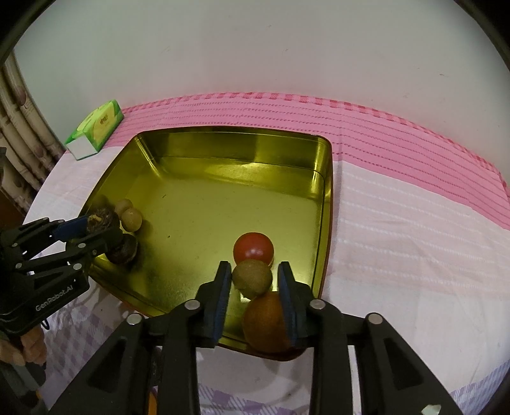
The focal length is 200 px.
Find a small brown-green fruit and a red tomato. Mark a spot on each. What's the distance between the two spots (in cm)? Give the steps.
Small brown-green fruit: at (252, 276), depth ≈ 11.3 cm
Red tomato: at (253, 247), depth ≈ 13.9 cm
Gap across the image ≈ 1.3 cm
Depth gap = 13.9 - 11.3 = 2.6 cm
Straight-line distance = √(gap across the image² + depth gap²) = √(1.3² + 2.6²) = 2.9 cm
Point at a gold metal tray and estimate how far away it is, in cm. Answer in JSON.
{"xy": [229, 150], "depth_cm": 21.0}
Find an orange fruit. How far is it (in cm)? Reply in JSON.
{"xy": [265, 322], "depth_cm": 9.8}
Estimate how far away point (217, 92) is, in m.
0.327
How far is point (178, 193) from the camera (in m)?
0.209
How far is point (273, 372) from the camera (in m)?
0.114
